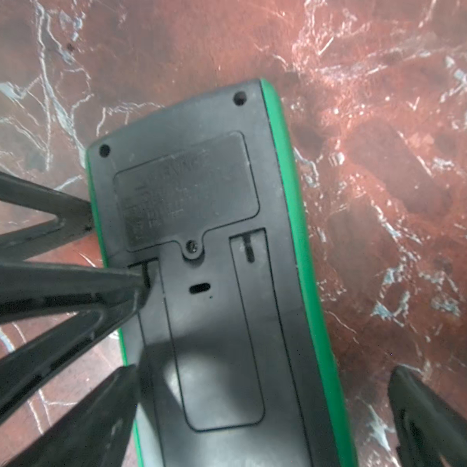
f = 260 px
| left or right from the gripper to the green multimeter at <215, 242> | left |
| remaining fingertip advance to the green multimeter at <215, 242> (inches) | 0.8 |
